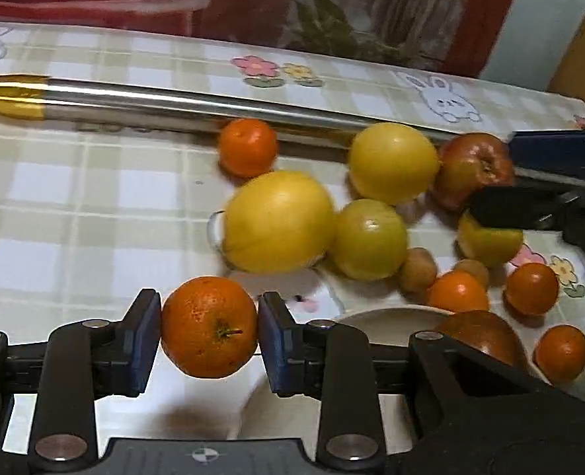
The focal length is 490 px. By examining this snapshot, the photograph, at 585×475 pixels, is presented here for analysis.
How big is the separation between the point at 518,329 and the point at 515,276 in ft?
0.120

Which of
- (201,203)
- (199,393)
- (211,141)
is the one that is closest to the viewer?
(199,393)

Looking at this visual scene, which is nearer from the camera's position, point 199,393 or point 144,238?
point 199,393

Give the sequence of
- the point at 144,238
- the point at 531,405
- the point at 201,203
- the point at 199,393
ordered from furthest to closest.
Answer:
the point at 201,203, the point at 144,238, the point at 199,393, the point at 531,405

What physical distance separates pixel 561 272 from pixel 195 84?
13.45 inches

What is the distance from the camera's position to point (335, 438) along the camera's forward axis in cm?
6.8

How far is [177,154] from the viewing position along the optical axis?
1.082ft

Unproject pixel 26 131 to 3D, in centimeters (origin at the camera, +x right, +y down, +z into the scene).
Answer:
(-18.3, -7.2, 30.6)

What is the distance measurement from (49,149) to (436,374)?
297mm

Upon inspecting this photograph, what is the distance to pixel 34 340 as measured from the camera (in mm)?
216

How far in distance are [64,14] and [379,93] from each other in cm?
43.1

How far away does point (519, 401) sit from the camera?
7.2 cm

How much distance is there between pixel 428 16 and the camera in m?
0.725

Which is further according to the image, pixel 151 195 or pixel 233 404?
pixel 151 195

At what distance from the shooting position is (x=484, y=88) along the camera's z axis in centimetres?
56.5

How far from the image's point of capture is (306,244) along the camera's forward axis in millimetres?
261

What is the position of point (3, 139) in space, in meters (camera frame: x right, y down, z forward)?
(-0.195, -0.065, 0.294)

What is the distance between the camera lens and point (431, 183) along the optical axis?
35.0cm

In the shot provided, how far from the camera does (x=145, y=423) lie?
0.670 ft

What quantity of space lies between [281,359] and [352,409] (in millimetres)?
35

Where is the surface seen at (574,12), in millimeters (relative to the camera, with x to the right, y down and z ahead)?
(717, -517, 995)

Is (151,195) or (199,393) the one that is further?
(151,195)

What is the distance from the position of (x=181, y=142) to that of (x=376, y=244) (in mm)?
156
